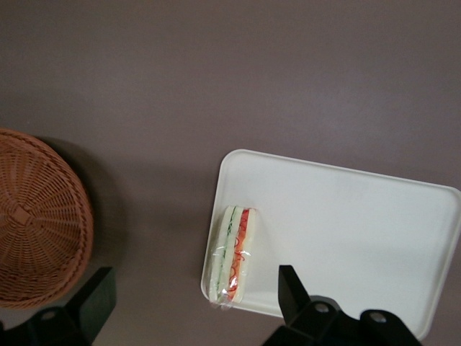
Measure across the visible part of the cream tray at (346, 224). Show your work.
True size ≈ 21.0 cm
Edges: (323, 295), (345, 169)
Size in pixels = √((345 - 323)² + (295 - 169)²) = 128 px
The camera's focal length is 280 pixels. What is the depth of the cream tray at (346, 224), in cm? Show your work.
Depth = focal length × true size / size in pixels = 280 × 21.0 / 128 = 45.9 cm
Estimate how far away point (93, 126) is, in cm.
45.8
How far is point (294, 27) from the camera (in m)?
0.411
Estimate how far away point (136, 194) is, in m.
0.467
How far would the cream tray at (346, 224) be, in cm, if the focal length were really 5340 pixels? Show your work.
Depth = focal length × true size / size in pixels = 5340 × 21.0 / 128 = 876.1 cm
